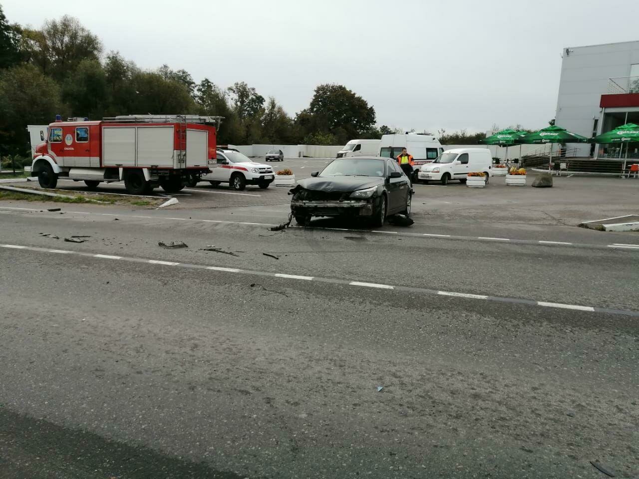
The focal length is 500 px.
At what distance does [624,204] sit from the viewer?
18.6 metres

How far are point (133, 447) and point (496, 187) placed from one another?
27065 millimetres

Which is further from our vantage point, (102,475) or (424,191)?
(424,191)

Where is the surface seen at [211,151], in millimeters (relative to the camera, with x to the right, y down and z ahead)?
(-4383, -3590, 20438)

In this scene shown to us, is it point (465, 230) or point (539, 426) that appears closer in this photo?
point (539, 426)

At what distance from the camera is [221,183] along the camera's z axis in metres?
25.6

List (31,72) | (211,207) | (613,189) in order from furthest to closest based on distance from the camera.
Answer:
(31,72) > (613,189) > (211,207)

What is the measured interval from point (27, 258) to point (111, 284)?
2.23 metres

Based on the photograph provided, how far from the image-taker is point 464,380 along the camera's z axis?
12.1 feet

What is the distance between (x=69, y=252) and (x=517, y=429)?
23.6 feet

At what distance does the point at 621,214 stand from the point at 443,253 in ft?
33.4

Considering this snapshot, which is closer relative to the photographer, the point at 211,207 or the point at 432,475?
the point at 432,475

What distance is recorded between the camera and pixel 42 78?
3525 cm

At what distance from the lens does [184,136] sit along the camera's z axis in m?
18.6

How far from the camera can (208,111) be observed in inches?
2749

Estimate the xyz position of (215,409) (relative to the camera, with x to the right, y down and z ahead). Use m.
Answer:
(-0.67, 1.10, 3.22)

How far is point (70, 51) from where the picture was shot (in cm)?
6050

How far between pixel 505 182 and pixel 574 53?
25611mm

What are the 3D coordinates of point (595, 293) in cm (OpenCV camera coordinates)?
(337, 66, 614)

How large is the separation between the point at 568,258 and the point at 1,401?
8005 mm

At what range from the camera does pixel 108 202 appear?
16016 millimetres

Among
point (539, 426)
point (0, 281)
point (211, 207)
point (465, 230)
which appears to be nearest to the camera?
point (539, 426)

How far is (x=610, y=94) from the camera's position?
142 feet
